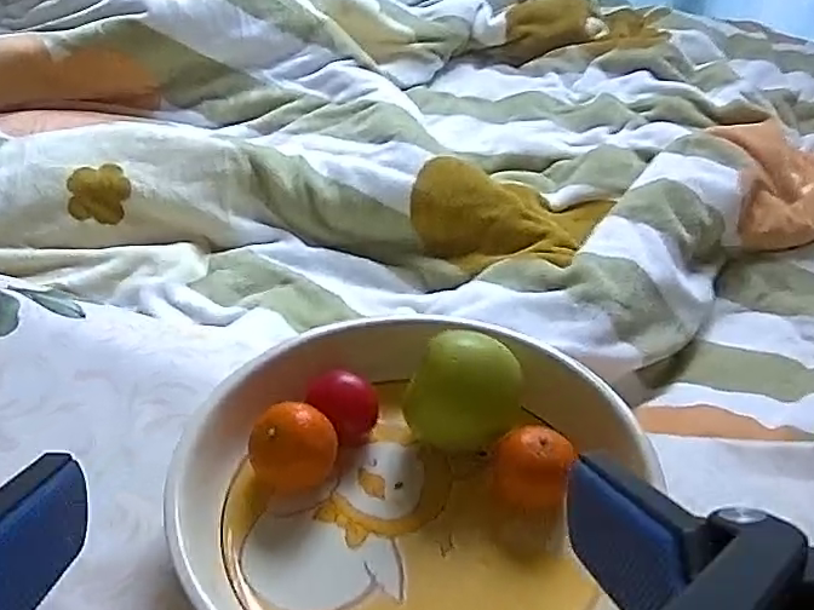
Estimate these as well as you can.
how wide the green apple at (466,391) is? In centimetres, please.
Looks like 4.8 cm.
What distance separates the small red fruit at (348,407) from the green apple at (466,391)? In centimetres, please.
It comes to 5.1 cm.
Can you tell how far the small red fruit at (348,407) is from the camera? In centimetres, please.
Its depth is about 37.8 cm.
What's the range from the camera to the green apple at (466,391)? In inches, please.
It's about 14.2 in away.
